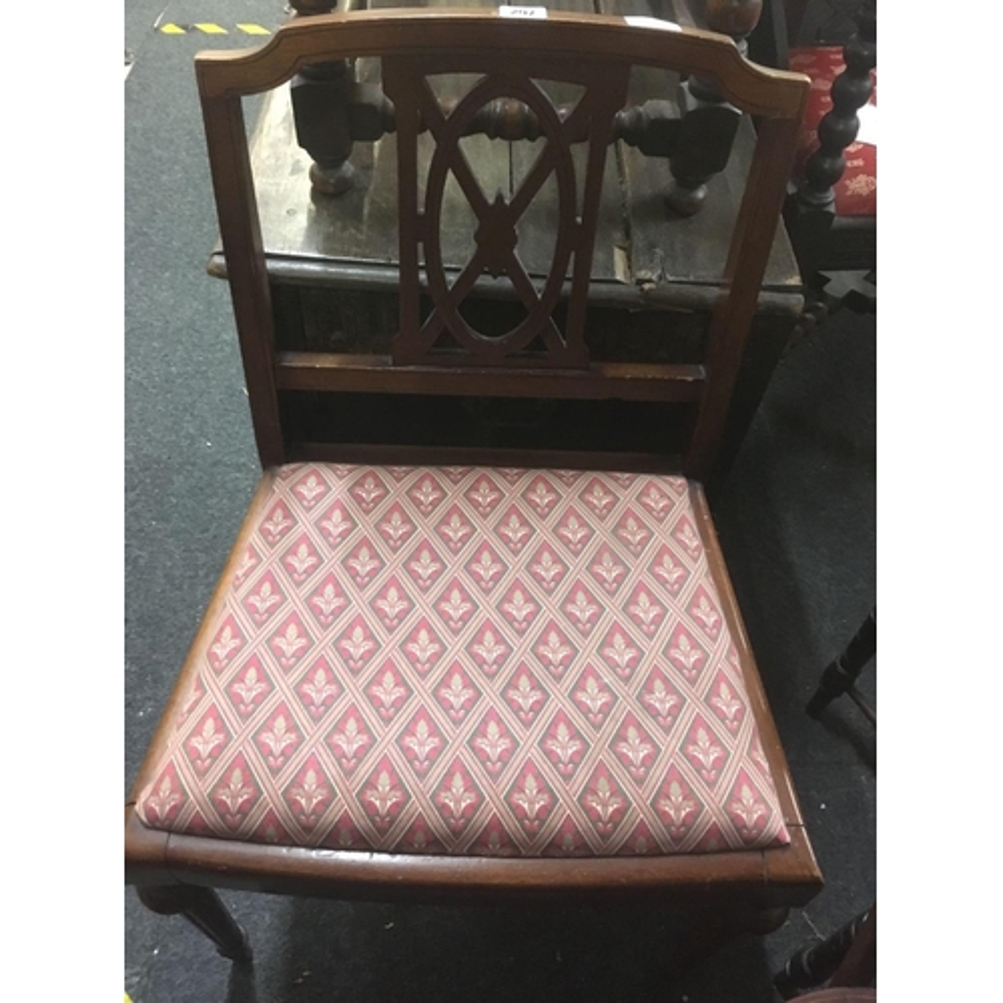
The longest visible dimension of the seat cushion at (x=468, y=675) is 43.6 cm.
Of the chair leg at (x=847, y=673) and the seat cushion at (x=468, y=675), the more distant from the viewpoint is the chair leg.
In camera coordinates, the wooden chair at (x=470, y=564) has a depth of 113.9 cm.
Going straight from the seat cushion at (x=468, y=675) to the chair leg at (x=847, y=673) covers 55.6 cm.
